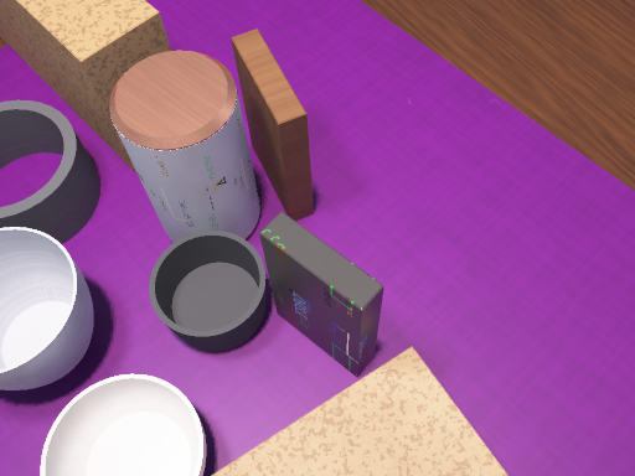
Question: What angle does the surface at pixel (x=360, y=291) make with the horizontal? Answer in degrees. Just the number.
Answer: 0

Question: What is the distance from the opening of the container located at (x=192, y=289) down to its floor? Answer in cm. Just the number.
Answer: 3.0

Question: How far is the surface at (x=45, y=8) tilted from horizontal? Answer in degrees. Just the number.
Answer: 0

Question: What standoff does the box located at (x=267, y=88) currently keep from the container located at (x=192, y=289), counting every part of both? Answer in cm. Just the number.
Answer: 4.0

